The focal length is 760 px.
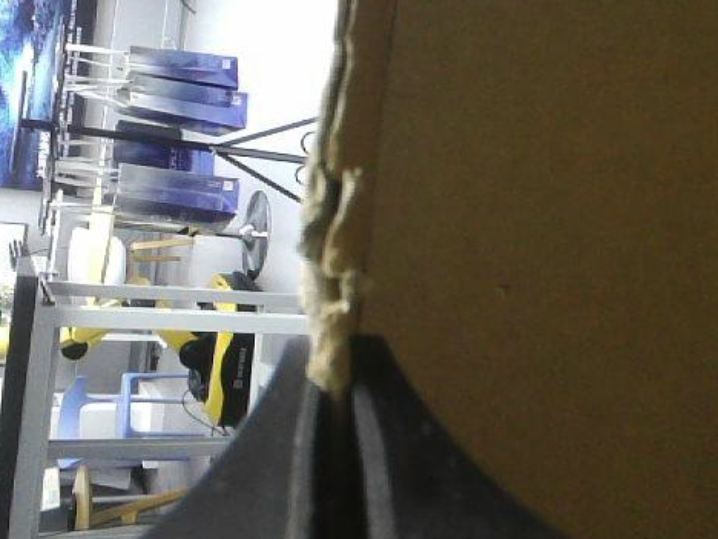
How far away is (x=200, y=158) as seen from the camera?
7.925 ft

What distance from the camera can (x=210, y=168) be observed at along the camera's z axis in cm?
243.0

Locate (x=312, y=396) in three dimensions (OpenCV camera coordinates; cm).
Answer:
(-0.6, 1.6, 9.8)

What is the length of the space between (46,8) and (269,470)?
5226 mm

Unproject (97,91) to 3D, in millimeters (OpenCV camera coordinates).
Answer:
(-796, -541, 2247)

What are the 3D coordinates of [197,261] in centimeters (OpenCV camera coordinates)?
(-93.3, -4.4, 435.4)

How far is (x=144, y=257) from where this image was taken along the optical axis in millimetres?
4409

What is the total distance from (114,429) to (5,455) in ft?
7.649

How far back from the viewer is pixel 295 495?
77 mm

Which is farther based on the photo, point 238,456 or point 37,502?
point 37,502

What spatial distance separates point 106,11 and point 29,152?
1032mm

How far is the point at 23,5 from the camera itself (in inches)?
180.55

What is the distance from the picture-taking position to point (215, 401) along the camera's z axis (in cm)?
326.2

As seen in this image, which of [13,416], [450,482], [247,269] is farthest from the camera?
[247,269]

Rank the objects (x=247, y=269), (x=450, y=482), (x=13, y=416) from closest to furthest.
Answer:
(x=450, y=482) < (x=13, y=416) < (x=247, y=269)

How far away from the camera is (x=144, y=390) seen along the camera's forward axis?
13.077ft

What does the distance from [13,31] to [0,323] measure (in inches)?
109.54

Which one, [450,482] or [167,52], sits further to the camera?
[167,52]

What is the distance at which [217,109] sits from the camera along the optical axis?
2212 mm

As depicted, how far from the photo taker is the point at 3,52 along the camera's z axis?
4596mm

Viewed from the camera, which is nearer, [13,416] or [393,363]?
[393,363]

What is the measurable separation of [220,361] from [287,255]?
52.2 centimetres

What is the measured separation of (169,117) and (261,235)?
49.73 inches
